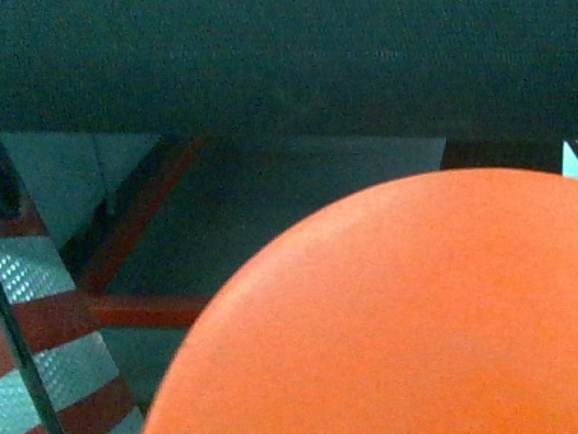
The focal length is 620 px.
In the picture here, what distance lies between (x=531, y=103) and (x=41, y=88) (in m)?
0.177

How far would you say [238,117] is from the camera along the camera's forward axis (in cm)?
23.3

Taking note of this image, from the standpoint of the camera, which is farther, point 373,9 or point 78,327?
point 78,327

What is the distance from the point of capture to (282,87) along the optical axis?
0.222m

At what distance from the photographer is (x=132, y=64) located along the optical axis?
227 millimetres

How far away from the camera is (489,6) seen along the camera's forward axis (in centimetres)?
20.0

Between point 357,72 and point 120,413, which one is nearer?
point 357,72

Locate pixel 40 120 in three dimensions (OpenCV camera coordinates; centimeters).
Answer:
(-9.3, -3.6, 24.6)

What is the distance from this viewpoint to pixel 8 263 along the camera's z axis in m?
0.666

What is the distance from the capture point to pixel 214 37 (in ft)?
0.719

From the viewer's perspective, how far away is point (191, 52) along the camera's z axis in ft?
0.728

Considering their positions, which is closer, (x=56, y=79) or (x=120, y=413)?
(x=56, y=79)

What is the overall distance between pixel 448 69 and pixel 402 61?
0.016 metres

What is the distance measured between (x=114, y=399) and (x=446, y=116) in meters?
0.713

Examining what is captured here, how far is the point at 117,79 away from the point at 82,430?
629 mm

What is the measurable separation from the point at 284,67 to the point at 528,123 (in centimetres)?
9.0

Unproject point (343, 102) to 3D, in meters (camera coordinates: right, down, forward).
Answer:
(0.020, -0.041, 0.221)

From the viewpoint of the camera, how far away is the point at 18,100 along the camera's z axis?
24.2cm

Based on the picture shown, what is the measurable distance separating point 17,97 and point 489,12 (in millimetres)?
172

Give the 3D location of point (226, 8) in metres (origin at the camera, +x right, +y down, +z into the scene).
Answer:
(-0.021, -0.071, 0.217)

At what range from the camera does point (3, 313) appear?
65.4cm
